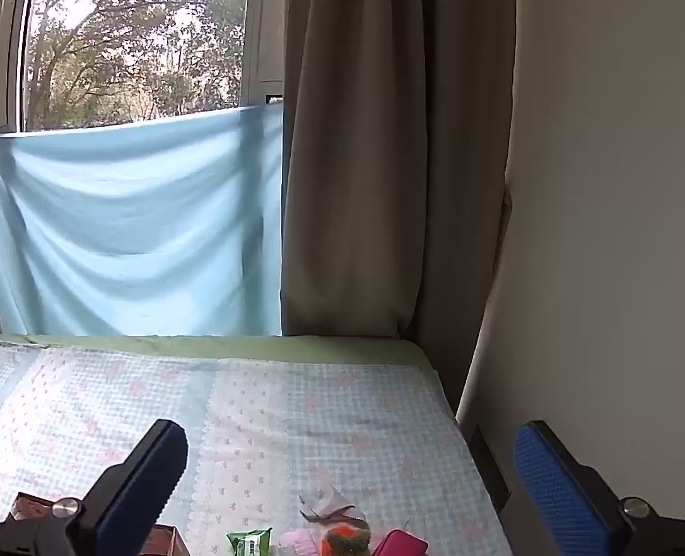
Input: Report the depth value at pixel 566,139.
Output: Approx. 25.8 inches
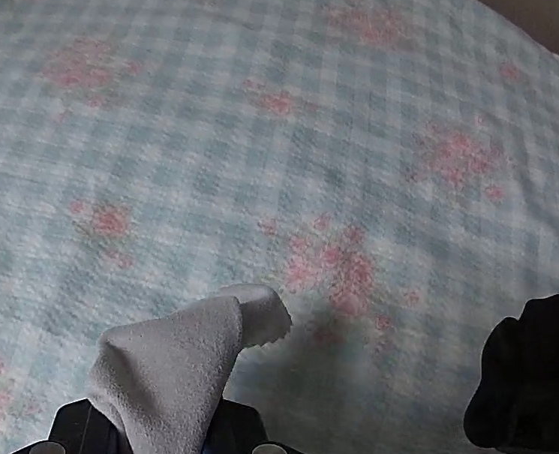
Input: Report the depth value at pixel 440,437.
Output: Approx. 6.4 inches
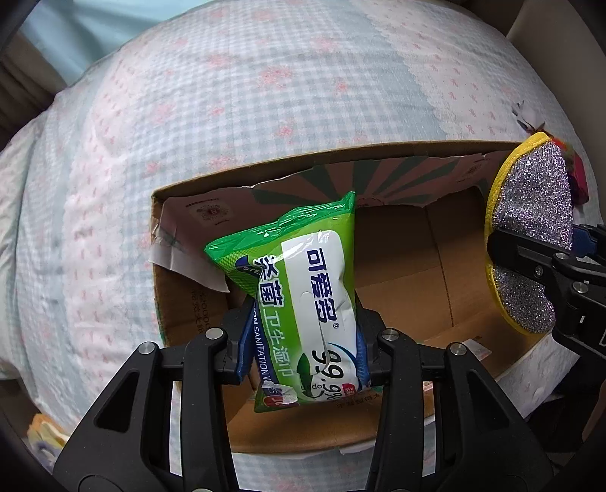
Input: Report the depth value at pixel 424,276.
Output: Approx. 8.0 inches
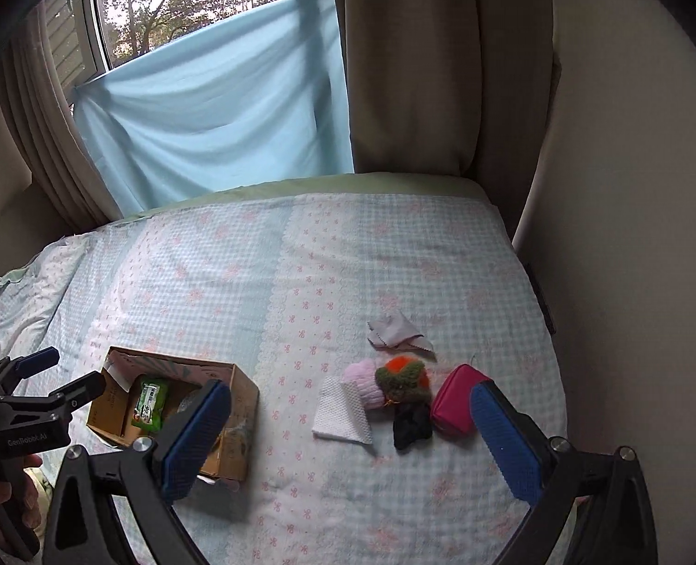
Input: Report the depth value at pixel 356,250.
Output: Approx. 24.6 inches
